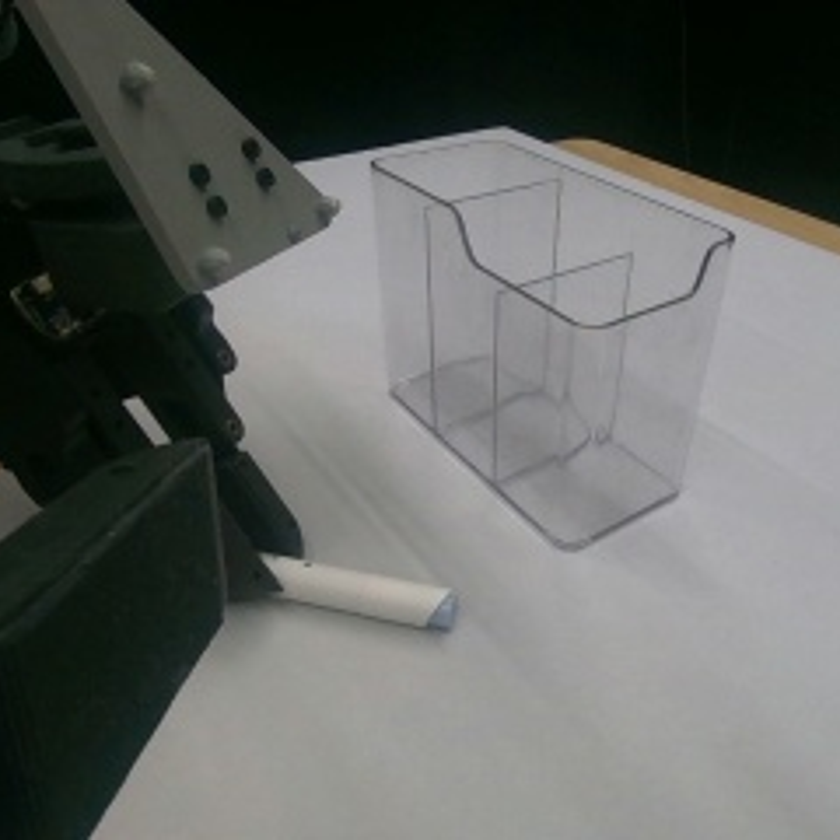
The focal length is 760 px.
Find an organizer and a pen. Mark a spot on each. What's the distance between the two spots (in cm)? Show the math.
Organizer: at (554, 351), depth ≈ 22.3 cm
Pen: at (362, 593), depth ≈ 23.3 cm
Difference in the image plane ≈ 9.3 cm
Depth difference = 23.3 - 22.3 = 1.0 cm
Straight-line distance = √(difference in the image plane² + depth difference²) = √(9.3² + 1.0²) = 9.4 cm
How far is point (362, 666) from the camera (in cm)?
22.0
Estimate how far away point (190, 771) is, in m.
0.191
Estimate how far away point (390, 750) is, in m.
0.199
